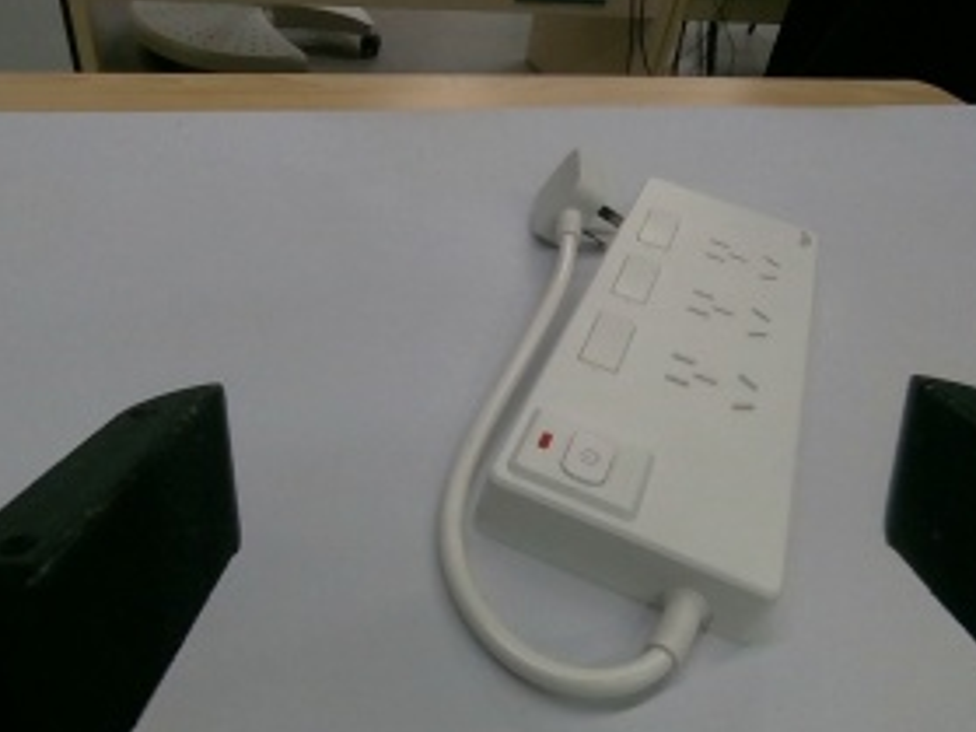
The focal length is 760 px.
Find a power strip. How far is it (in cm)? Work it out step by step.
Position in the image: (645, 464)
Edge pixels: (557, 345), (795, 447)
Size in the image = √((795 − 557)² + (447 − 345)²) = 259 px
True size ≈ 8.4 cm
Depth = focal length × true size / size in the image = 760 × 8.4 / 259 = 24.6 cm
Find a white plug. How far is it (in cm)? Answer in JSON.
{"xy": [578, 187], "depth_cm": 33.1}
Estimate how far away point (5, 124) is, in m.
0.35
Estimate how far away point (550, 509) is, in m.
0.21
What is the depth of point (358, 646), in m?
0.20
